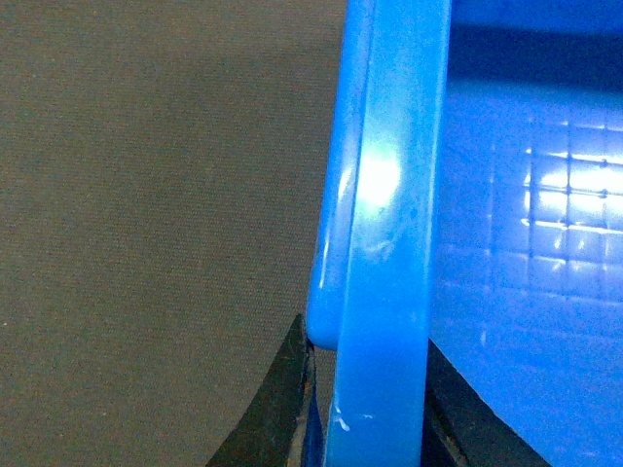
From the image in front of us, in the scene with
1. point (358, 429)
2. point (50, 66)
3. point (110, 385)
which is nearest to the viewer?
point (358, 429)

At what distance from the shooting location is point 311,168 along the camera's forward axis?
25.1 centimetres

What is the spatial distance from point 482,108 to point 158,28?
227mm

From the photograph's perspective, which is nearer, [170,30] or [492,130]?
[492,130]

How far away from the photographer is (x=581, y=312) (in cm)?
21.9

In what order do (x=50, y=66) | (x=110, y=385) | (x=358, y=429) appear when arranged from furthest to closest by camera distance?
(x=50, y=66), (x=110, y=385), (x=358, y=429)

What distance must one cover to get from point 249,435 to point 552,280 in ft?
0.69

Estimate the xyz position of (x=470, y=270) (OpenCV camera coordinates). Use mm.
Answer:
(85, 16, 223)

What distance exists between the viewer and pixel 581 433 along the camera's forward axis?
20.8cm

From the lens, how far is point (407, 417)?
6.1 cm

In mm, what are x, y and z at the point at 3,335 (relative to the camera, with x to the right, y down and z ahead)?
(-189, 55, 232)

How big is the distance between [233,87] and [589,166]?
0.23 meters

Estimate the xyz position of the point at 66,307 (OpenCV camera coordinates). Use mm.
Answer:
(-154, 40, 236)

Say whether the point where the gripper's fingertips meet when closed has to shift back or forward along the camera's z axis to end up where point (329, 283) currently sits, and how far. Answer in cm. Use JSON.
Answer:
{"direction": "back", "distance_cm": 2.6}

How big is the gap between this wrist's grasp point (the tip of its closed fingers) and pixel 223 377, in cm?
15.3

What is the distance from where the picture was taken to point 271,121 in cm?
25.7

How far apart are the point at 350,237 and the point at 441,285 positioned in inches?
6.54

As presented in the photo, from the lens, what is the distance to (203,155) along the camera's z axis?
0.25 metres

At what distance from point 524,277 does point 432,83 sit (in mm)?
187

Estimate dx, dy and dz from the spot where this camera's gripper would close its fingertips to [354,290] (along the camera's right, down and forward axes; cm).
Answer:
(-0.3, -1.5, -3.4)

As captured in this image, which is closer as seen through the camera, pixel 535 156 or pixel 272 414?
pixel 272 414

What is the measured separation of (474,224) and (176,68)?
22.0cm

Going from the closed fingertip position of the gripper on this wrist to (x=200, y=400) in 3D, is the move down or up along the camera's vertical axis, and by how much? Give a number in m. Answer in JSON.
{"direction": "down", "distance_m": 0.069}

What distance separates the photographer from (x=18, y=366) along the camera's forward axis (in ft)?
0.75

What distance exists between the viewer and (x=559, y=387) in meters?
0.21

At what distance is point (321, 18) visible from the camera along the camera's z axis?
0.902ft
